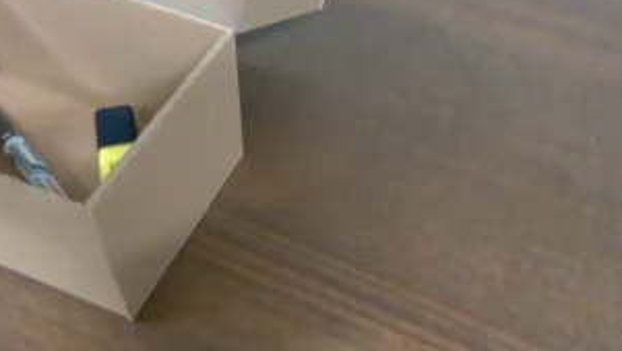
Input: What depth would a depth sensor at the camera report for point 465,335 in cm? Just the number.
Output: 36.6
Input: From where this photo was taken, how far away is point 370,248 in cm? Just the number.
Output: 40.2
Input: How far is point 356,310 from me, looking through this camera in cm? Just the number.
Output: 37.4
Input: Would you say point 377,288 lies more than 80 cm from where the camera is?
Output: No
